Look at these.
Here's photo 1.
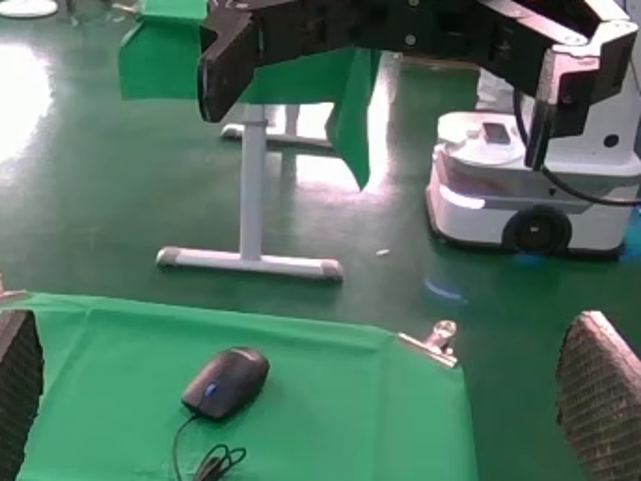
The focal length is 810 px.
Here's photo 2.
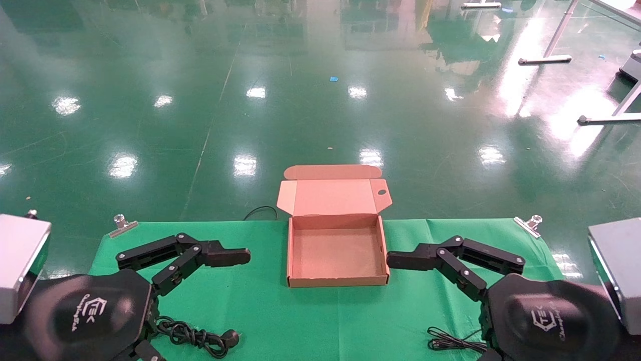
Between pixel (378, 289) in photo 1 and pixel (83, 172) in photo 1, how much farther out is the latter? around 0.57 meters
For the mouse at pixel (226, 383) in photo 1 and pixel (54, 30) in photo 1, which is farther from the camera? pixel (54, 30) in photo 1
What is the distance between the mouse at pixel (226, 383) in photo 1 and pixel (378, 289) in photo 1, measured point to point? around 1.67 meters
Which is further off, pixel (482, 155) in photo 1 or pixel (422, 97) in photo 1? pixel (422, 97) in photo 1
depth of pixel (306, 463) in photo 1 around 0.77 meters
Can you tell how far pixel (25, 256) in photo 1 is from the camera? around 2.51 meters
